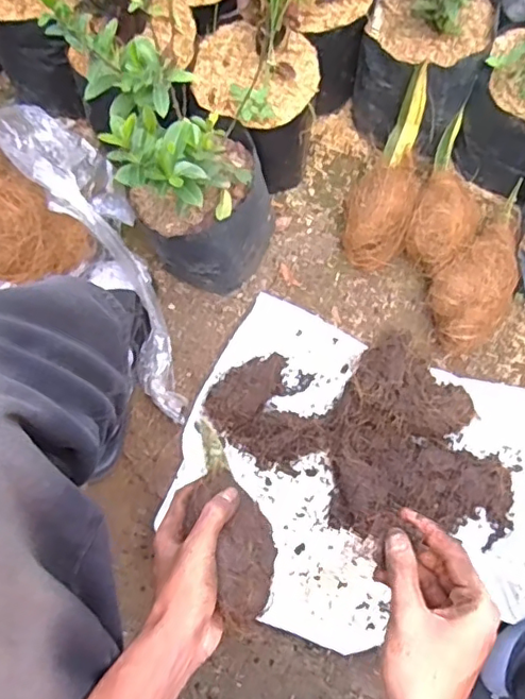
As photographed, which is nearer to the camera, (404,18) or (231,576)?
(231,576)

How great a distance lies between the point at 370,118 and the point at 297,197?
0.136 metres

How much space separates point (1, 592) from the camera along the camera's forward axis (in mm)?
272

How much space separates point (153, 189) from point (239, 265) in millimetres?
132

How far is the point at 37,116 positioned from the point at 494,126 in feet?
1.766

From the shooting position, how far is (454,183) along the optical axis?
0.784 m

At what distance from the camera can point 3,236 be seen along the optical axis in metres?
0.638

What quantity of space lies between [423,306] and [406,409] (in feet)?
0.540

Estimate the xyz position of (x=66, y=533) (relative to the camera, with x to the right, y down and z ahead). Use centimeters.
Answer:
(-10.5, 9.9, 31.8)

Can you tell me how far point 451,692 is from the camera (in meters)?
0.357

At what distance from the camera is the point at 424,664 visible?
362 mm

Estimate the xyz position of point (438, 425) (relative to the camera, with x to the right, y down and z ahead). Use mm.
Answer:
(209, 91, 721)

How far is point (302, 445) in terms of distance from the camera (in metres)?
0.708

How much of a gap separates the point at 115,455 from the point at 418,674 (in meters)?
0.438

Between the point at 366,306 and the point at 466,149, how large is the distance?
0.242 m

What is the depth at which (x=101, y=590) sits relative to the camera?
390 mm

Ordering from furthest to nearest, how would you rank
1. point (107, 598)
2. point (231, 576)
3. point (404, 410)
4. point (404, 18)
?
point (404, 18), point (404, 410), point (231, 576), point (107, 598)

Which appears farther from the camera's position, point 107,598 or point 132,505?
point 132,505

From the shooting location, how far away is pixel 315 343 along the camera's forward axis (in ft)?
2.533

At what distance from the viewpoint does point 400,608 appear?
38.5cm

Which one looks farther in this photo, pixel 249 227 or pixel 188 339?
pixel 188 339

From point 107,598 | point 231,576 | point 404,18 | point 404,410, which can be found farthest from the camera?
point 404,18

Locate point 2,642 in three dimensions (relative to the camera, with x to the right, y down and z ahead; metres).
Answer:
(-0.125, 0.141, 0.282)
